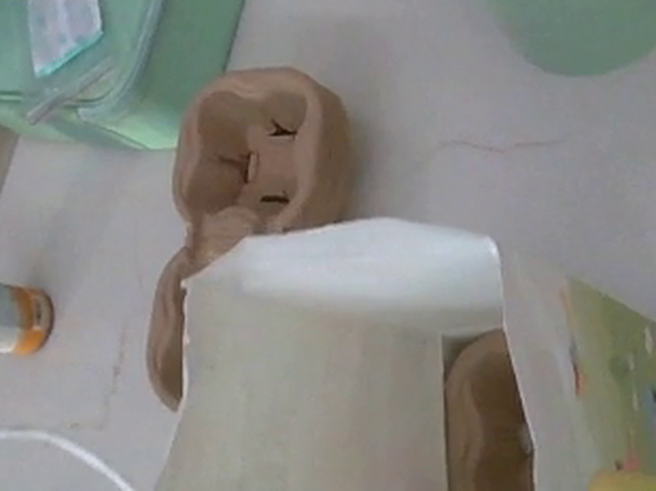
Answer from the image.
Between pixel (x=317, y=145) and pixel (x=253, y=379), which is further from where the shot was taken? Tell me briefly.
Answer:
Pixel (x=317, y=145) is further.
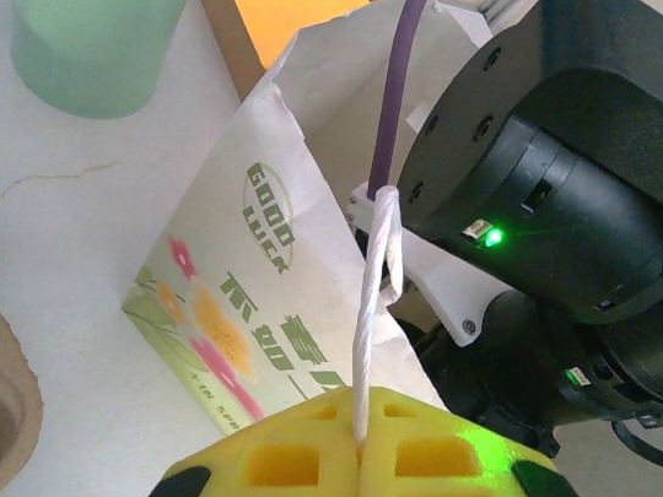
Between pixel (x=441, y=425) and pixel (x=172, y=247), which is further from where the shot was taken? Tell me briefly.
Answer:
Pixel (x=172, y=247) is further.
